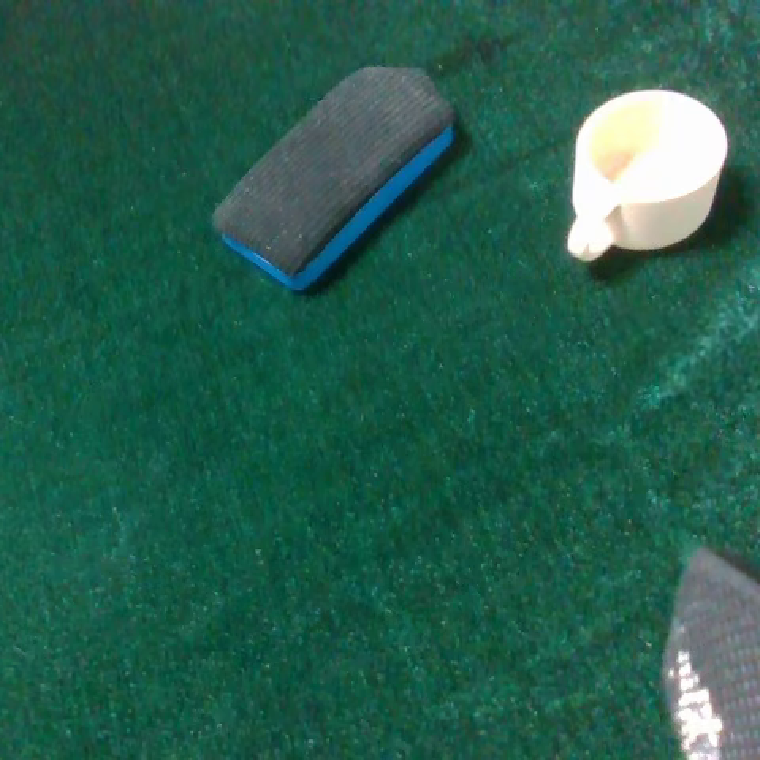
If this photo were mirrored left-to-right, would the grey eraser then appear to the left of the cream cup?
no
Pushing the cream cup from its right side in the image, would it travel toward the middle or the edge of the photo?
the middle
